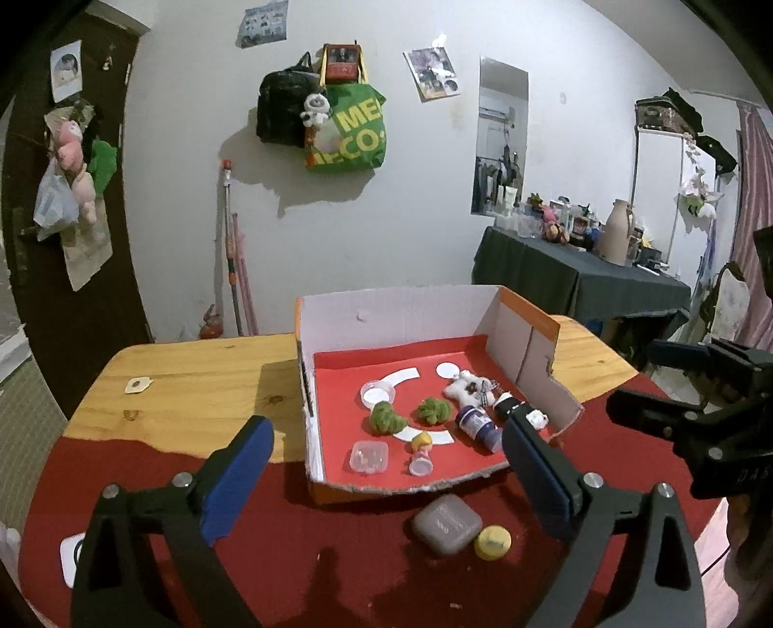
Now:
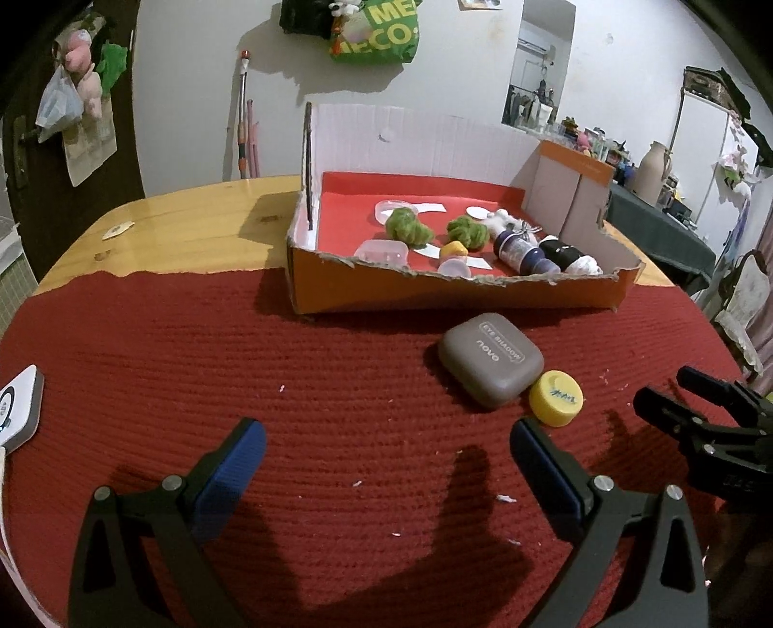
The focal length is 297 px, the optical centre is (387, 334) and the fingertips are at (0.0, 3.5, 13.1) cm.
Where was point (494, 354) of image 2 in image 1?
[445, 528]
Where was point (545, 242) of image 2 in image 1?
[499, 403]
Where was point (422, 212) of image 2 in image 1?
[398, 384]
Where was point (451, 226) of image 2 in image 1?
[421, 408]
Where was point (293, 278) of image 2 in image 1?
[313, 491]
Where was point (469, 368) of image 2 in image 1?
[430, 538]
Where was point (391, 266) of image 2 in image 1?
[375, 490]
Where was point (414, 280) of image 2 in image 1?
[391, 496]
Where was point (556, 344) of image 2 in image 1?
[500, 497]
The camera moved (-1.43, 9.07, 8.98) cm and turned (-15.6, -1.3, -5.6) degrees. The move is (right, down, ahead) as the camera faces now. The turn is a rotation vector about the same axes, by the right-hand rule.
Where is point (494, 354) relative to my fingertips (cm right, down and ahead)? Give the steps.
Match in image 1: (445, 528)
Lens distortion: too large to triangulate
Estimated depth: about 14.2 cm
Right of the camera: about 5.4 cm
Down from the camera: about 1.0 cm
From the fingertips = (right, down, depth) - fingertips = (5.4, 1.0, 14.2) - (0.0, 3.5, 13.1) = (5.4, -2.5, 1.1) cm
Is that point where the fingertips would close? no
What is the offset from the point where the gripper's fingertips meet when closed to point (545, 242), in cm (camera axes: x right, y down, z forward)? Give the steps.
Match in image 1: (499, 403)
Lens distortion: too large to triangulate
Estimated depth: about 23.8 cm
Right of the camera: about 14.7 cm
Down from the camera: about -8.6 cm
From the fingertips = (right, down, depth) - fingertips = (14.7, -8.6, 23.8) - (0.0, 3.5, 13.1) = (14.7, -12.1, 10.7) cm
Is that point where the fingertips would close? no
